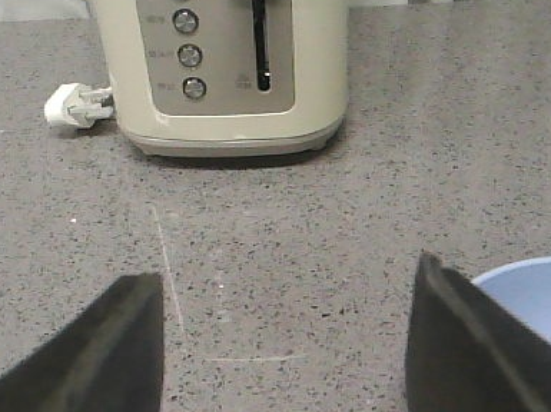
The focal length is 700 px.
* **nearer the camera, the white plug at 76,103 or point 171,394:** point 171,394
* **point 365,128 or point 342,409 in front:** point 342,409
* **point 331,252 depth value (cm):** 38
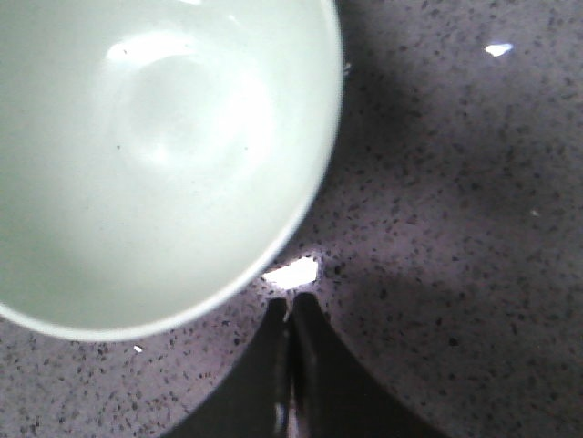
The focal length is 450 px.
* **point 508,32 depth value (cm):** 15
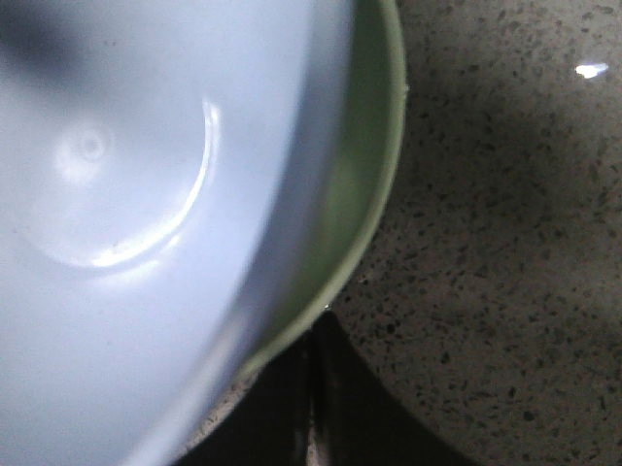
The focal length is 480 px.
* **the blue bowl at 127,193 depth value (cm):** 14
